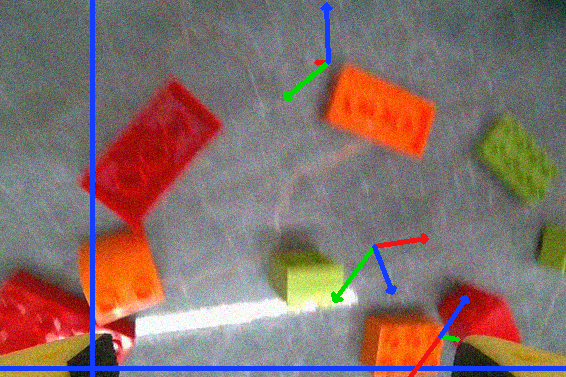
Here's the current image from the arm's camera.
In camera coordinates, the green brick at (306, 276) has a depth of 20.2cm.
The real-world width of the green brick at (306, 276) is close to 4.2cm.
